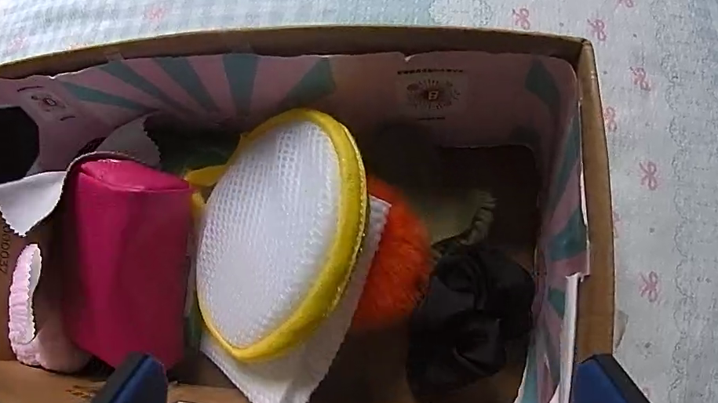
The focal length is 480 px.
1. Is the horizontal gap from the black cloth at (477, 303) to the left edge bigger than half the image width? Format: JSON
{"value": "yes"}
2. In standard image coordinates, is the x value of the black cloth at (477, 303) greater than half the image width? Format: JSON
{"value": "yes"}
